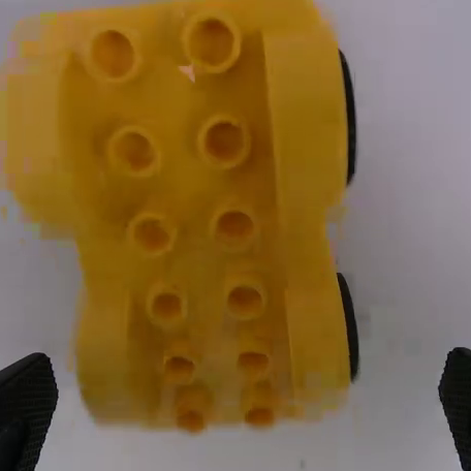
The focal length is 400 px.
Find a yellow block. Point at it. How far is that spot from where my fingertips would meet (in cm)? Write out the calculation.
Where the fingertips would meet: pixel (249, 373), depth ~ 9.5 cm
Yellow block: pixel (168, 134), depth ~ 7.2 cm
Forward = object depth - fingertip depth = 7.2 - 9.5 = -2.3 cm
Right of the fingertips ~ -1.4 cm
Down from the fingertips ~ -5.1 cm
Straight-line distance = sqrt(forward**2 + right**2 + down**2) = sqrt((-2.3)**2 + (-1.4)**2 + (-5.1)**2) = 5.8 cm
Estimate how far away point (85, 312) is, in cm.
8.4
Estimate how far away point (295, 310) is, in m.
0.08
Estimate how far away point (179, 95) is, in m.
0.07
